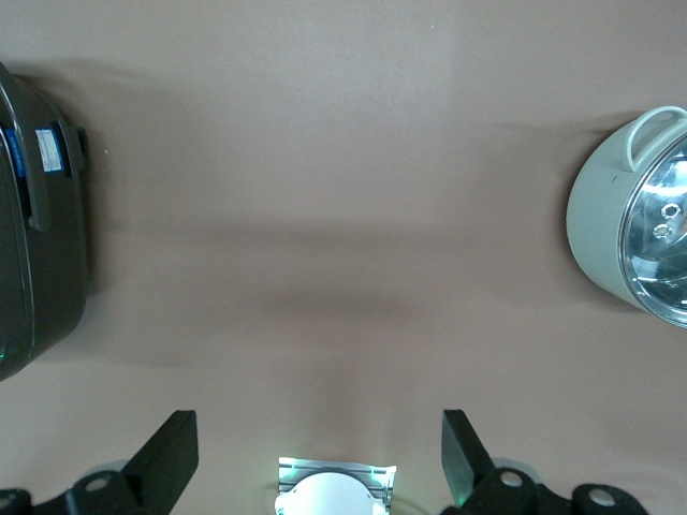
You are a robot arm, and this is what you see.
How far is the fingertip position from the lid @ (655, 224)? The lid @ (655, 224) lies roughly 44.5 centimetres from the fingertips.
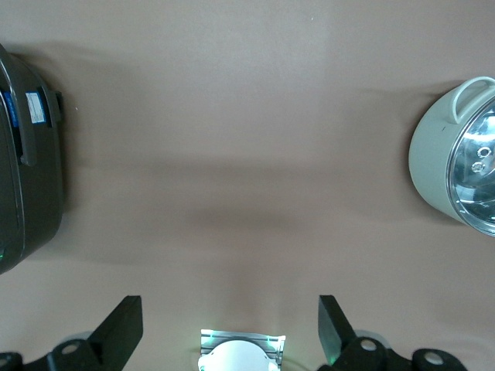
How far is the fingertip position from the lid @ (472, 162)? The lid @ (472, 162) lies roughly 44.4 centimetres from the fingertips.
